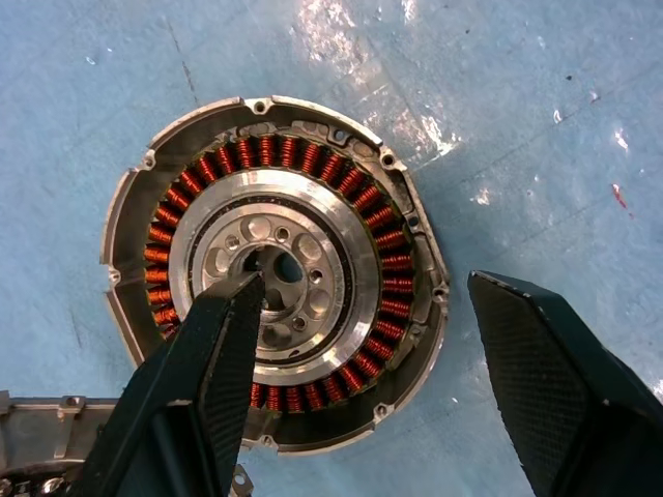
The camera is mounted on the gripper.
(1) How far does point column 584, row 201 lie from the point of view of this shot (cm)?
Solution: Approx. 11.7 cm
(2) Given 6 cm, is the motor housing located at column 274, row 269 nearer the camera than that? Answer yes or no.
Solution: No
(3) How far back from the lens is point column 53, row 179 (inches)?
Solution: Approx. 6.1 in
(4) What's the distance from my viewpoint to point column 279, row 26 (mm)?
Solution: Approx. 127 mm
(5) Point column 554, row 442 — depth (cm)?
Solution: Approx. 6.9 cm
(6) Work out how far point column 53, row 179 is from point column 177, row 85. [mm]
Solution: Approx. 64 mm
